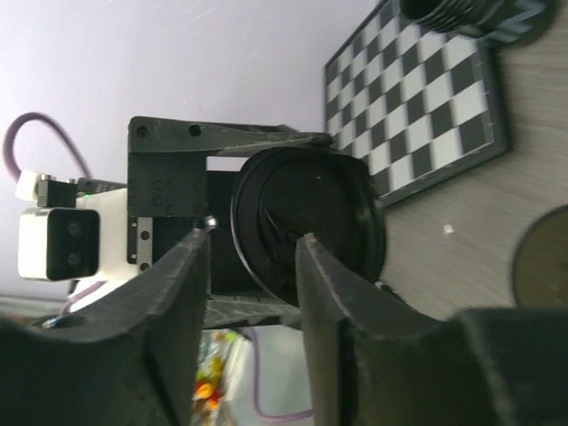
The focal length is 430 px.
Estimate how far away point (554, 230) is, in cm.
26.6
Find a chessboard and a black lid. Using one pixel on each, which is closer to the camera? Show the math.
Chessboard: pixel (413, 97), depth ≈ 52.0 cm
Black lid: pixel (304, 194), depth ≈ 21.0 cm
Comparison: 21.0 < 52.0
Closer to the camera: black lid
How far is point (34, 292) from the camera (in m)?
0.772
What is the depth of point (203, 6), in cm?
68.1
